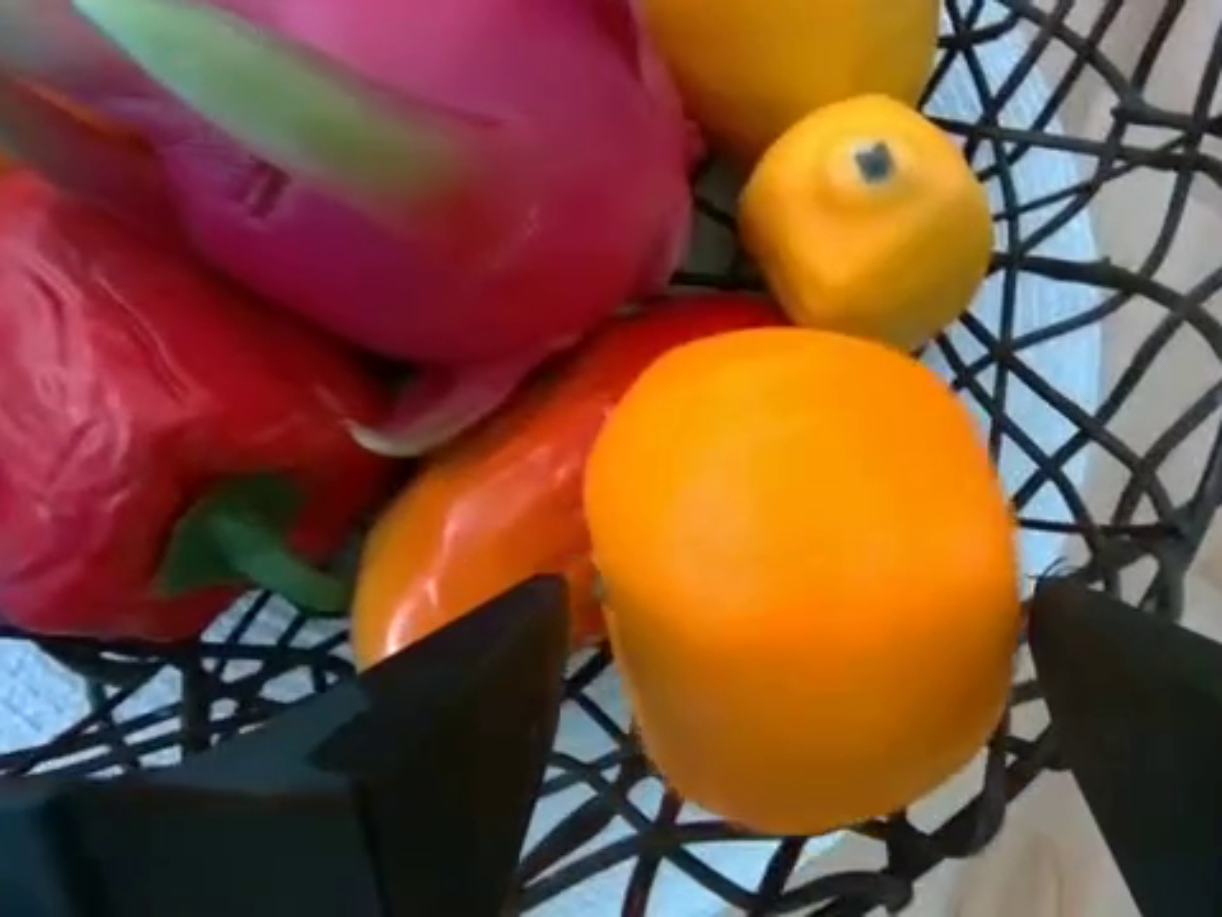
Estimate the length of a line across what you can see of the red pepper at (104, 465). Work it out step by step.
Real size ≈ 6.9 cm
Opposite edges: (10, 622), (216, 279)
Size in the image = √((216 − 10)² + (622 − 279)²) = 400 px
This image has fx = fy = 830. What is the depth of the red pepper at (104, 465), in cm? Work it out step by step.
Depth = focal length × real size ÷ size in the image = 830 × 6.9 ÷ 400 = 14.3 cm
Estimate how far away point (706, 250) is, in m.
0.197
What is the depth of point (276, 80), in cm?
10.1
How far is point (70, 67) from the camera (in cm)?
10.7
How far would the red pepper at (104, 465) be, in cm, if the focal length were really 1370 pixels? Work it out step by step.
Depth = focal length × real size ÷ size in the image = 1370 × 6.9 ÷ 400 = 23.6 cm
